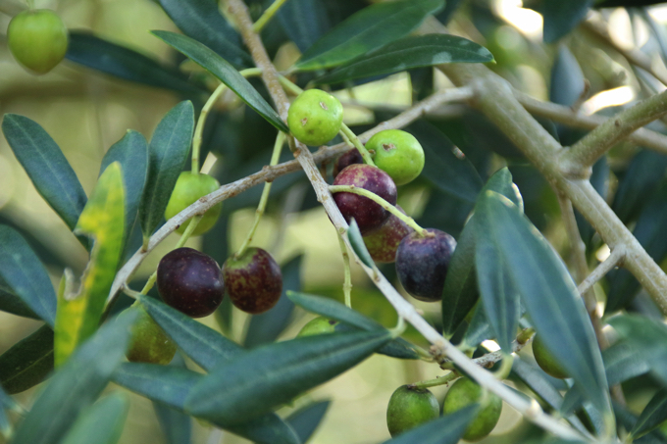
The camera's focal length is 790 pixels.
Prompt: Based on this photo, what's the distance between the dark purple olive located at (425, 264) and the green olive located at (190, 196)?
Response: Roughly 6.3 cm

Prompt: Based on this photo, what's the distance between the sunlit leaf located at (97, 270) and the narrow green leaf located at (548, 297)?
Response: Roughly 8.3 cm

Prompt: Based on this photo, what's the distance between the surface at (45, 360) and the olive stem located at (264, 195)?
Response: Roughly 6.2 cm

